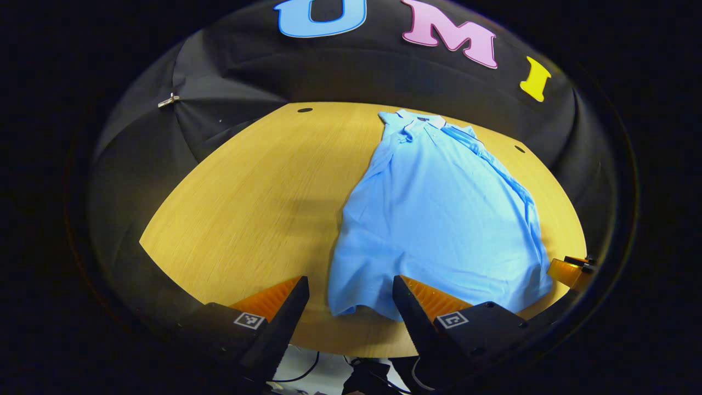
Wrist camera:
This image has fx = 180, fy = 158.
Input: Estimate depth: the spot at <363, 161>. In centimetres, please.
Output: Approximately 28.8 centimetres
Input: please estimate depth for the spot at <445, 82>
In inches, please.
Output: Approximately 15.9 inches
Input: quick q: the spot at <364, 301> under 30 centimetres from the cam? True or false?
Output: True
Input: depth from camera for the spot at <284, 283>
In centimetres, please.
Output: Approximately 11.8 centimetres
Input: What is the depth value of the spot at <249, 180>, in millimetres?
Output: Approximately 247 millimetres
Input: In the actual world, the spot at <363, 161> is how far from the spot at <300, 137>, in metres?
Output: Approximately 0.169 metres
